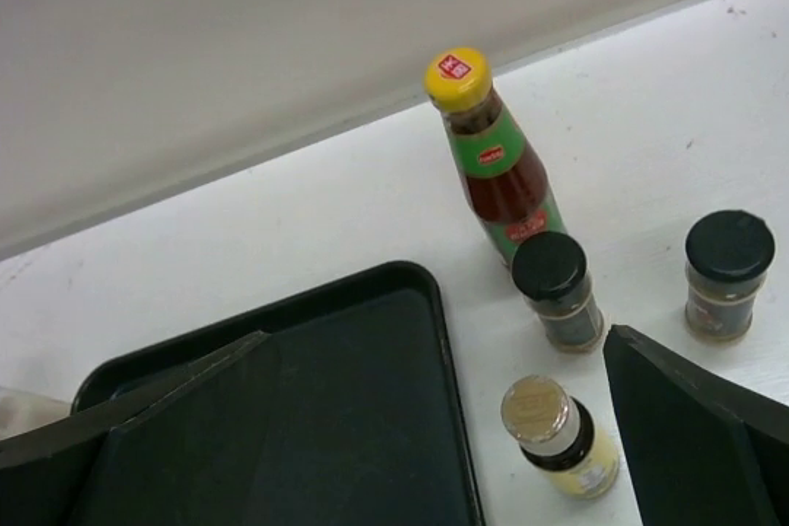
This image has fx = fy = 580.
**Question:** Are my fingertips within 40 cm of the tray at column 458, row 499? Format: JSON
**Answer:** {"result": true}

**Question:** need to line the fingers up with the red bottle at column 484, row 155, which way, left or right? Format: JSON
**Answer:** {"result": "right"}

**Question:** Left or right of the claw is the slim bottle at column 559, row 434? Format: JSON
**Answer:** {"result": "right"}

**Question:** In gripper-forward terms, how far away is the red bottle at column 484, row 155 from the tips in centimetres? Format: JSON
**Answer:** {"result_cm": 16.4}

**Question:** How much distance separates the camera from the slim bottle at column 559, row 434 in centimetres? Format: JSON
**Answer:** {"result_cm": 23.0}

